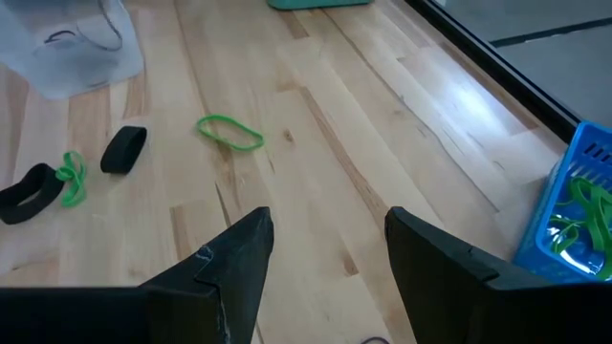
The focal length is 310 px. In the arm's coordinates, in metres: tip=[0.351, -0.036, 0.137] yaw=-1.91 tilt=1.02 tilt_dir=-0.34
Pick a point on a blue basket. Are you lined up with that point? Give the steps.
Blue basket: pixel (585, 162)
Where the gripper would land if lowered straight down: (320, 317)
Gap right in the picture ≈ 0.246 m
Gap up in the picture ≈ 0.126 m
Picture right, in the arm's axes = (cos(yaw), sin(yaw)) = (cos(-1.91), sin(-1.91)) = (-0.333, -0.943)
Picture up, in the arm's axes = (-sin(yaw), cos(yaw)) = (0.943, -0.333)
Move = gap right × picture right + gap up × picture up = 0.246 × (-0.333, -0.943) + 0.126 × (0.943, -0.333) = (0.037, -0.274) m
Goal = tip + move = (0.351, -0.036) + (0.037, -0.274) = (0.388, -0.310) m
Length of the move = √(0.037² + (-0.274)²) = 0.276 m
Lined up (within 0.02 m)? 0.276 ≥ 0.02, so no
